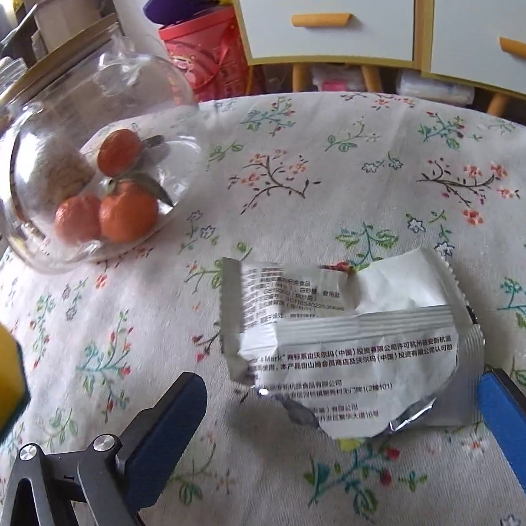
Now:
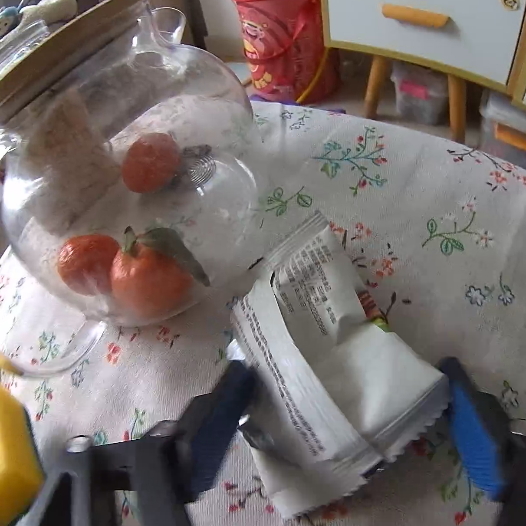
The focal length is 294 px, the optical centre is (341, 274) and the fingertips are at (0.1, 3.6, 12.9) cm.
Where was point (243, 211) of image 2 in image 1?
[192, 165]
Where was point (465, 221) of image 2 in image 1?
[356, 131]
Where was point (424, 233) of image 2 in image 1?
[326, 144]
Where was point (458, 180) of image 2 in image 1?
[349, 110]
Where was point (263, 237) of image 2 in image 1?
[209, 175]
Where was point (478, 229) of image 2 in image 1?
[367, 133]
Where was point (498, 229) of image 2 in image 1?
[383, 130]
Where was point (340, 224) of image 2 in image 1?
[264, 153]
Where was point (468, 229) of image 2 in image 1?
[360, 135]
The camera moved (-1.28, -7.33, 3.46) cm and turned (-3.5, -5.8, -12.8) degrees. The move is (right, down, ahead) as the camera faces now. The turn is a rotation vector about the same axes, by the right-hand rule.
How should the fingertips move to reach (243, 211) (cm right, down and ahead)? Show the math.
Same point in image 1: (192, 165)
Lens distortion: too large to triangulate
Depth ≈ 13.6 cm
Right of the camera ≈ -4.8 cm
Down from the camera ≈ -3.1 cm
From the fingertips = (right, down, depth) − fingertips = (-4.8, -3.1, 13.6) − (0.1, 3.6, 12.9) = (-4.9, -6.7, 0.7) cm
Would closing now pinch that exact spot? no
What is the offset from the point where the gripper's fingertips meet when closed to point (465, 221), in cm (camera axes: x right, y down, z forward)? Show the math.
Same point in image 1: (356, 131)
Lens distortion: too large to triangulate
Depth ≈ 14.0 cm
Right of the camera ≈ 6.4 cm
Down from the camera ≈ -2.8 cm
From the fingertips = (right, down, depth) − fingertips = (6.4, -2.8, 14.0) − (0.1, 3.6, 12.9) = (6.3, -6.4, 1.1) cm
Would closing now pinch that exact spot? no
